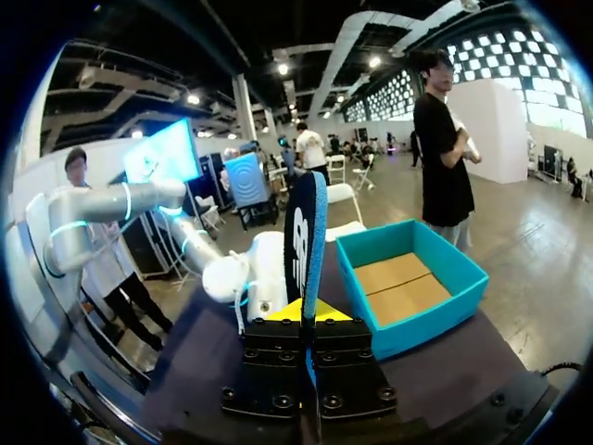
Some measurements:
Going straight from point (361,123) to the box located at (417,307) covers 23.9 feet.
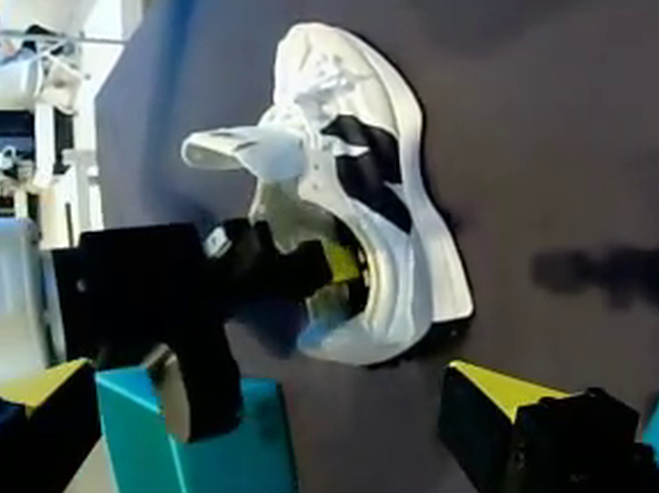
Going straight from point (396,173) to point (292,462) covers 1.3 feet.
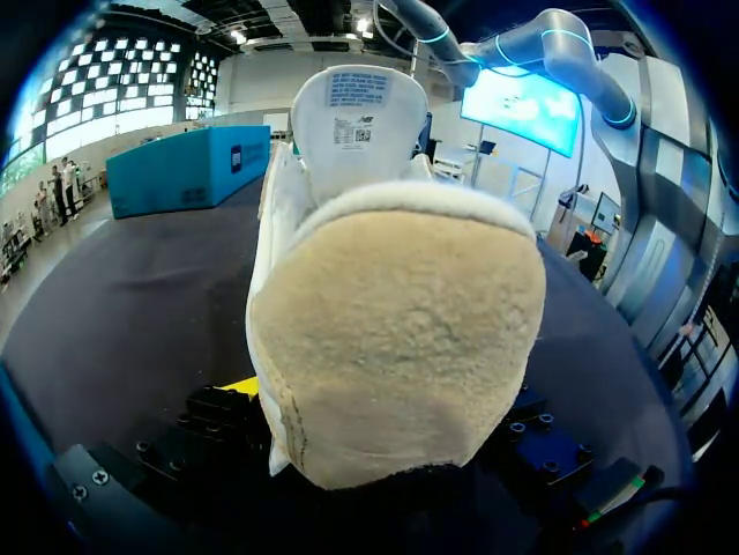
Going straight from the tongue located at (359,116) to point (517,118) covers 7.0 feet.
